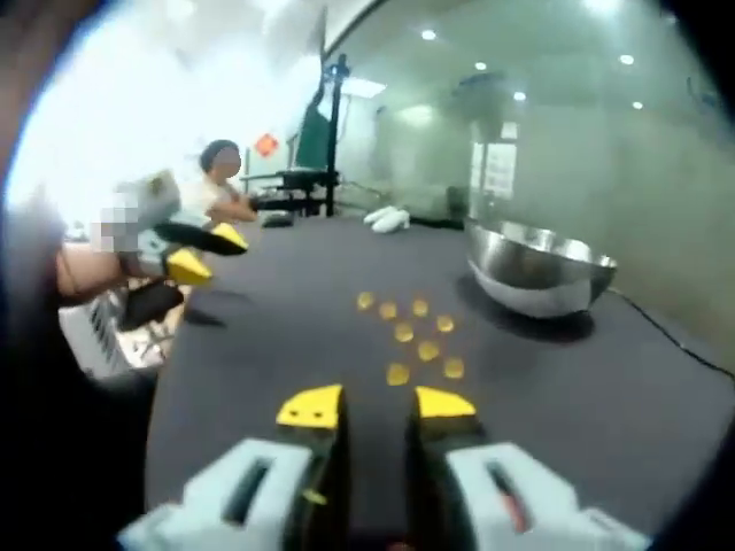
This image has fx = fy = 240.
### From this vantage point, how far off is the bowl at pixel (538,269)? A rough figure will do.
About 173 mm

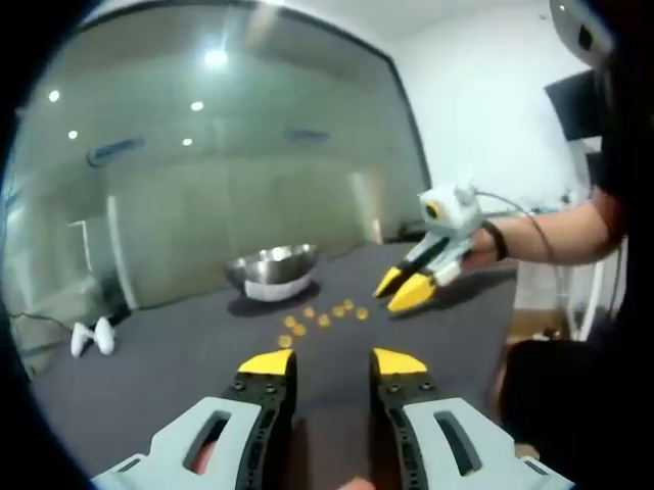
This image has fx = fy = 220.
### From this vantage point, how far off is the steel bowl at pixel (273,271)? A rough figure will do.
About 339 mm

